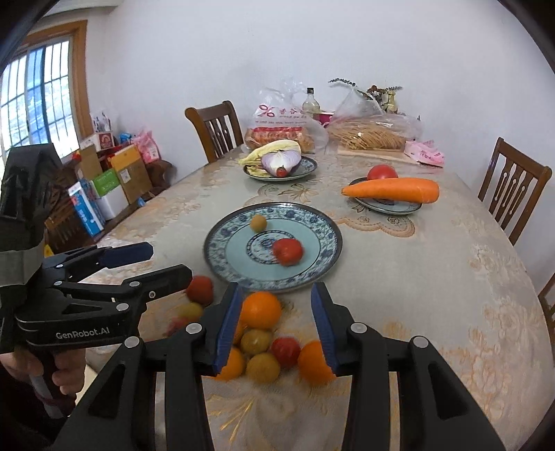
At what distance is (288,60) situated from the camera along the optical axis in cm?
92.7

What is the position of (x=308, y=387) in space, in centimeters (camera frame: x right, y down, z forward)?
(2.5, 12.4, 13.8)

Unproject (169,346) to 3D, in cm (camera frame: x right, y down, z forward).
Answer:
(-3.9, 4.1, 6.2)

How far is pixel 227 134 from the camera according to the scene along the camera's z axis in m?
1.03

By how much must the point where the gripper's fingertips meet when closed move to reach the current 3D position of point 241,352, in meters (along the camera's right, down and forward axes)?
(-0.031, 0.061, 0.023)

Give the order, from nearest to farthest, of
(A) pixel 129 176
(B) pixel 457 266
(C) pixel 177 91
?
1. (B) pixel 457 266
2. (C) pixel 177 91
3. (A) pixel 129 176

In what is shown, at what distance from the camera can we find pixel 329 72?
91.4 cm

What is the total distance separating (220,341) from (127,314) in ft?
0.17

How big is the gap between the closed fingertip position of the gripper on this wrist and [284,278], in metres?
0.10

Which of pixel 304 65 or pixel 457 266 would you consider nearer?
pixel 457 266

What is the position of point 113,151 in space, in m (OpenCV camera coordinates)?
(-1.420, -0.707, 1.330)

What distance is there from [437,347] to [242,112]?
4.720 ft

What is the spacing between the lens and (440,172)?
512 mm

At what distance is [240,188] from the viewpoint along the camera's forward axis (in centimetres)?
44.4

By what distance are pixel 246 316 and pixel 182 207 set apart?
30.1 cm

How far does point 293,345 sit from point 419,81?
135.8cm

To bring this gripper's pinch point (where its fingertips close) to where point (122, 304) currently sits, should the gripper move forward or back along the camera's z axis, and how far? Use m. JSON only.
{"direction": "back", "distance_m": 0.046}

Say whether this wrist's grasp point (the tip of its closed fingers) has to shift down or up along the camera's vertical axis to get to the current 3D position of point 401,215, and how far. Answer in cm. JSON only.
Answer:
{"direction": "up", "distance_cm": 6.8}

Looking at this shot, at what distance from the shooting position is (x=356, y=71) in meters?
0.86

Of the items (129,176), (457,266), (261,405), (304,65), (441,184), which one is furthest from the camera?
(129,176)

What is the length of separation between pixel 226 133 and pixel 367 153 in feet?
2.47

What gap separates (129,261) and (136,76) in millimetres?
1965

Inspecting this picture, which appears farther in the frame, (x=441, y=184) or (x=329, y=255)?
(x=441, y=184)

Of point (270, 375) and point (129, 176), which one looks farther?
point (129, 176)

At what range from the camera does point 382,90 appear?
84.3 cm

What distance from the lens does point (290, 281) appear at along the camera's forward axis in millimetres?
222

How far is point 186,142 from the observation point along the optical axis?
144.5 cm
